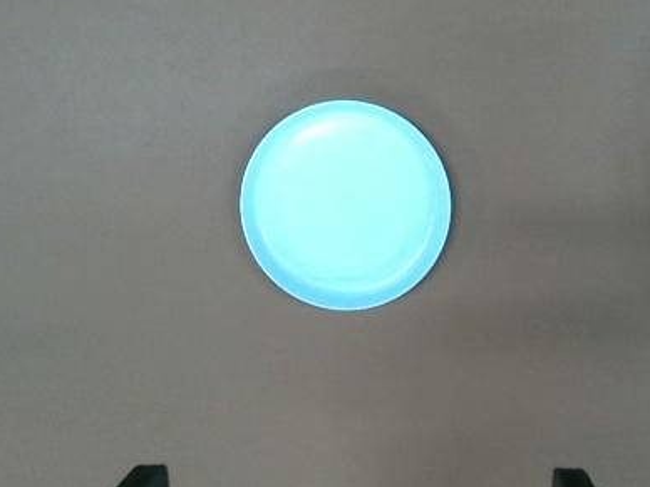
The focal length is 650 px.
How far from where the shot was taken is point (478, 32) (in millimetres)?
558

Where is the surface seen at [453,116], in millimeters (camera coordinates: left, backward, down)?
(-114, -571, -113)

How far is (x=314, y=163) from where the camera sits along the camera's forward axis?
23.17 inches

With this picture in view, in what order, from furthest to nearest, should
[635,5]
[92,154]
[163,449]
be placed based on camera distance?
[163,449] > [92,154] > [635,5]

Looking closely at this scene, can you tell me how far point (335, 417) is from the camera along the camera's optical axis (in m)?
0.628

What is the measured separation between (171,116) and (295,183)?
0.408ft

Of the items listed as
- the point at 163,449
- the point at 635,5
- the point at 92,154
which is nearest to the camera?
the point at 635,5

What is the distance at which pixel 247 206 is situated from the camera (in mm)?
587

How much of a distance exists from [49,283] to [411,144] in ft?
1.184

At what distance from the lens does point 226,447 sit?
64.5 centimetres

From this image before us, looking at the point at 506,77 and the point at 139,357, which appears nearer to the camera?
the point at 506,77

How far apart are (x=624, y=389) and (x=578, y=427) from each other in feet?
0.189

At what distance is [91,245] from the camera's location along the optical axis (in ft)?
2.055

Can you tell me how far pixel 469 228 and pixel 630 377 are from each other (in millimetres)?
214

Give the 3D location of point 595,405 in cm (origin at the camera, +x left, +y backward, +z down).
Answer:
(-26.1, -59.8, 15.7)

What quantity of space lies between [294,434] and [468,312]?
0.207 meters

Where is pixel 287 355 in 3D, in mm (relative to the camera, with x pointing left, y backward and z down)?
(34, -623, 107)

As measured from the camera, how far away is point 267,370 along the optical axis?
0.628 m

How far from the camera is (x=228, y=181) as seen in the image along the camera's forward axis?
0.603 m

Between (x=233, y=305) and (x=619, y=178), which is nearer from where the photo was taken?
(x=619, y=178)

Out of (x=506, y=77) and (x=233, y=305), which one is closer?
(x=506, y=77)

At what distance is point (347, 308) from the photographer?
1.942ft

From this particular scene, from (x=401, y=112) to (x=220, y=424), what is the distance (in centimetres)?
34.4
